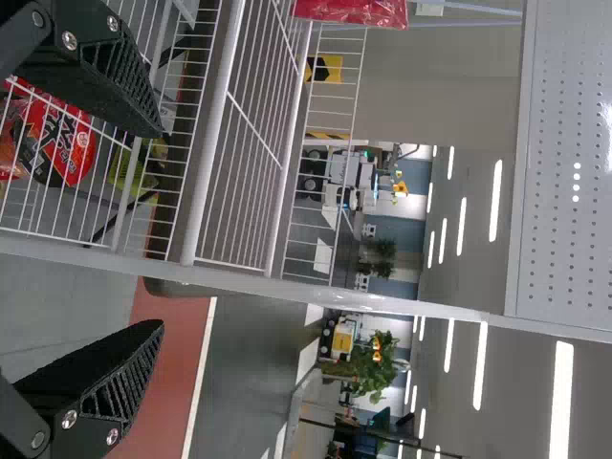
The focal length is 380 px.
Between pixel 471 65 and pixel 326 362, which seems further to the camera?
pixel 326 362

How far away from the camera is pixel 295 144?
0.618 meters

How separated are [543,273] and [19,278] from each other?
1.517m

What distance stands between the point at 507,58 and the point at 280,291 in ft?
5.681

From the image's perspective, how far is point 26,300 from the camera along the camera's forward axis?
1301mm

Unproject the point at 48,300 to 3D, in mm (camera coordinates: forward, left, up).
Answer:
(1383, 971, -273)

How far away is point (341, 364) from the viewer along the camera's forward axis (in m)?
8.176

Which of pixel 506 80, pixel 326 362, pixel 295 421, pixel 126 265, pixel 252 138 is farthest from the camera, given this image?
pixel 326 362

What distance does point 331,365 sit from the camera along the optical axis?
8.110 m

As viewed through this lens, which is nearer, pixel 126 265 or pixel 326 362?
pixel 126 265

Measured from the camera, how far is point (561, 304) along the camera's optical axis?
1.665ft

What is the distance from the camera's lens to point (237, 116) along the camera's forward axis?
413 millimetres

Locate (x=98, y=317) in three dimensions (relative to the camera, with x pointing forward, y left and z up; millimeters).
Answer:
(1626, 923, -396)

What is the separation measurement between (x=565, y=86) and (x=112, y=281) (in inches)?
69.37

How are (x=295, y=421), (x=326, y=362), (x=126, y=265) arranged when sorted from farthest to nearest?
(x=326, y=362), (x=295, y=421), (x=126, y=265)

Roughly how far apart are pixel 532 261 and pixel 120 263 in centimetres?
51.6

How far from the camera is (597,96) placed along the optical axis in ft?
1.786

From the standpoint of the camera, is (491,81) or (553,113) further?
(491,81)

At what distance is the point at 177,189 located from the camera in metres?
0.634

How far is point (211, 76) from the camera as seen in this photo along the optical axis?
678mm

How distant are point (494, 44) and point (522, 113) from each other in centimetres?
132.1

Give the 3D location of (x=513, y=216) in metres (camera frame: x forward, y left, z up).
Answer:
(0.534, -0.289, 0.015)

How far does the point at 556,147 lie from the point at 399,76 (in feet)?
4.166
